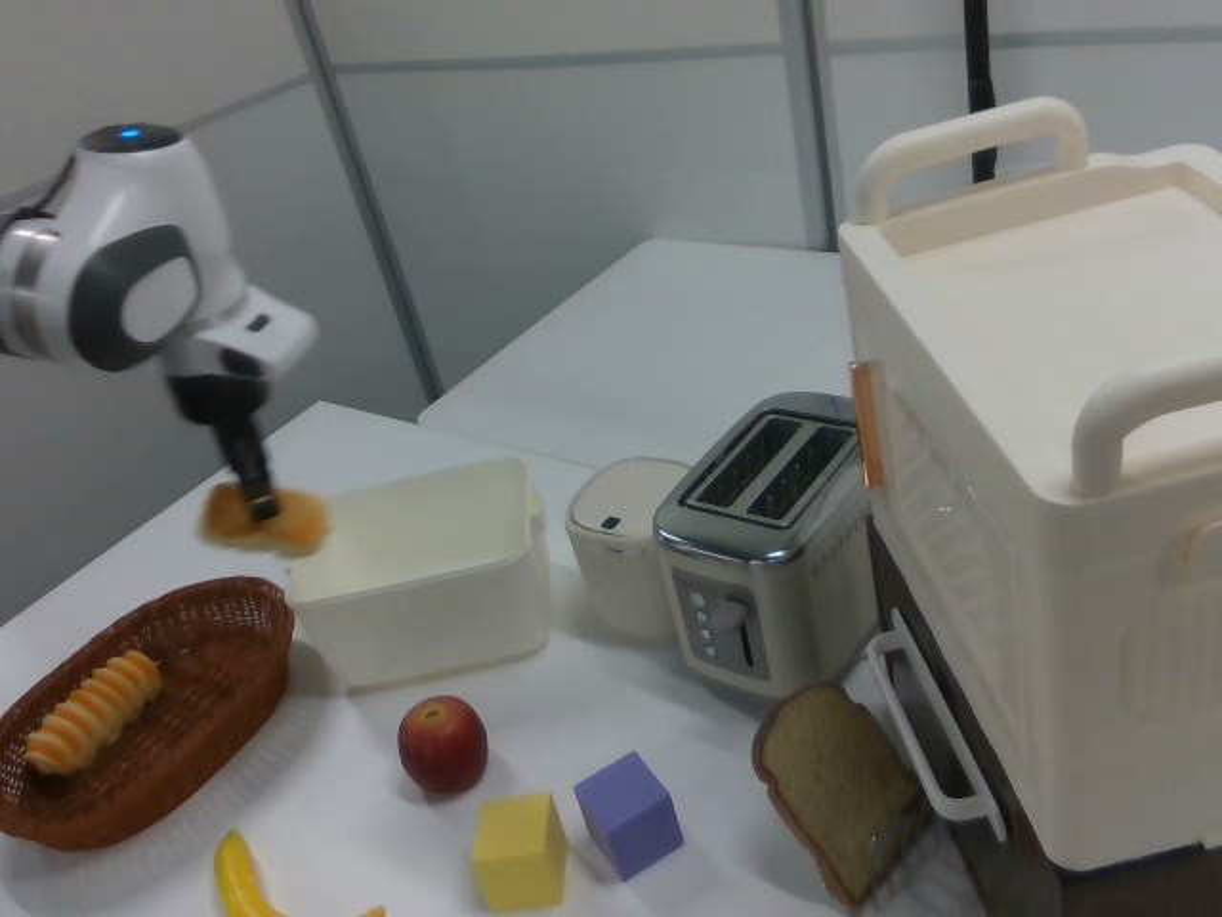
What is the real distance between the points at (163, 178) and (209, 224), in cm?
5.1
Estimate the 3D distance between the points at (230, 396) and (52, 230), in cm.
19.4
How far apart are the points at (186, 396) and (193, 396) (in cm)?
0.7
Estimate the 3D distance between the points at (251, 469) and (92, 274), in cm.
23.5
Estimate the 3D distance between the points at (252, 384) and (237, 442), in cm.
5.0
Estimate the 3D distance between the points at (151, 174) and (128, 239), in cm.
5.1
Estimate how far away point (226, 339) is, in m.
0.862
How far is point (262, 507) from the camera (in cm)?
101.5
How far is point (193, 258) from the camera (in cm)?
81.9
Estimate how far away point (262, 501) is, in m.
1.012
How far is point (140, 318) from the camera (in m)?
0.772
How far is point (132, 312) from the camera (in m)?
0.765
